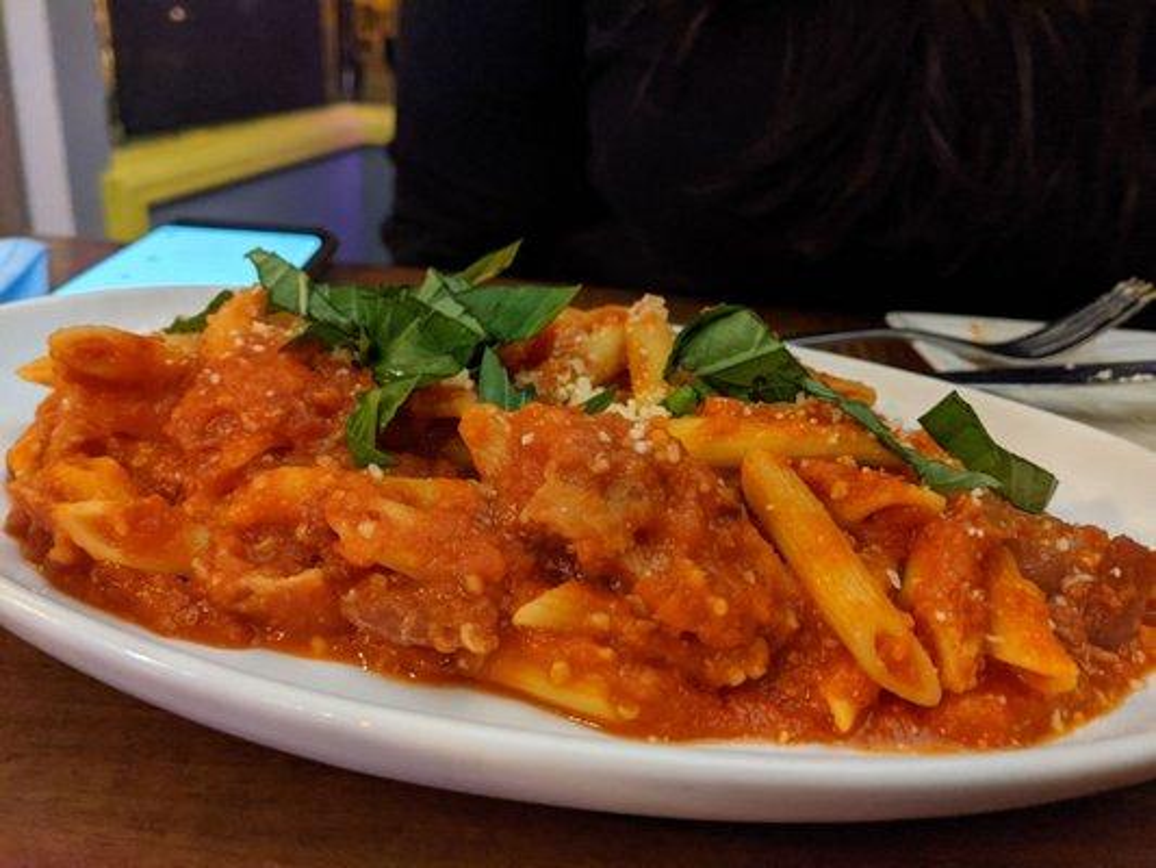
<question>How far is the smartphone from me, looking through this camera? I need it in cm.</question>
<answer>60 centimeters</answer>
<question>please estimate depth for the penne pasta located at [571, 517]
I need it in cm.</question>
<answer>33 centimeters</answer>
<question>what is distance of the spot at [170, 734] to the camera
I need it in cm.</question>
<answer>34 centimeters</answer>
